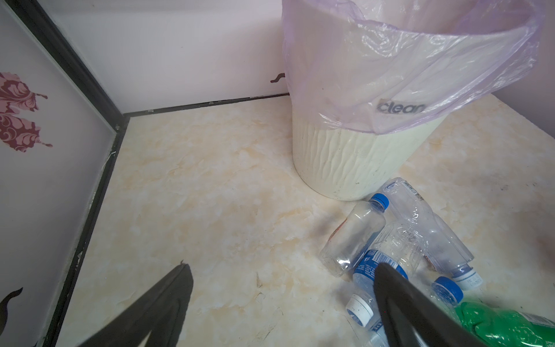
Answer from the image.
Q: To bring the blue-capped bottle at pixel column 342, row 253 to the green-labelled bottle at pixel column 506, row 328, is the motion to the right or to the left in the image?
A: Right
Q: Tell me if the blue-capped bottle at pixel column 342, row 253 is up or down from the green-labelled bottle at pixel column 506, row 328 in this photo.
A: Up
